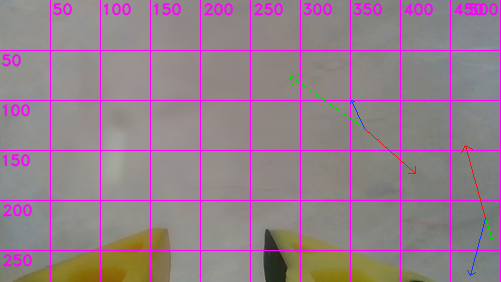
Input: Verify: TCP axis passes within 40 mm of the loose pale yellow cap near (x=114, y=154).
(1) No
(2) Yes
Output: 1
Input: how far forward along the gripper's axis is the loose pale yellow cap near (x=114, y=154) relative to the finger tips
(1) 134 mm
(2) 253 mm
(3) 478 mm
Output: 1
